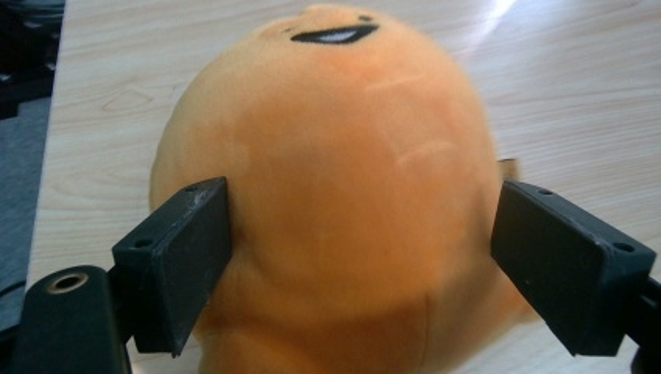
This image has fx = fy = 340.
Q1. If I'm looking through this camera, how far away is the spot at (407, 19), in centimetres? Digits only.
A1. 24.3

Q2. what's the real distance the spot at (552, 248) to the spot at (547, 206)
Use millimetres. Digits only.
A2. 10

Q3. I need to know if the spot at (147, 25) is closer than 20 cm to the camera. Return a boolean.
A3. false

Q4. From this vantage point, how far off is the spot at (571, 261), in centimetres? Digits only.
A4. 7.3

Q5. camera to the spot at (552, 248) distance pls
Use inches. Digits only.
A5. 3.1

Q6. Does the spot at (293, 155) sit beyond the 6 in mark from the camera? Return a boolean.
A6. false

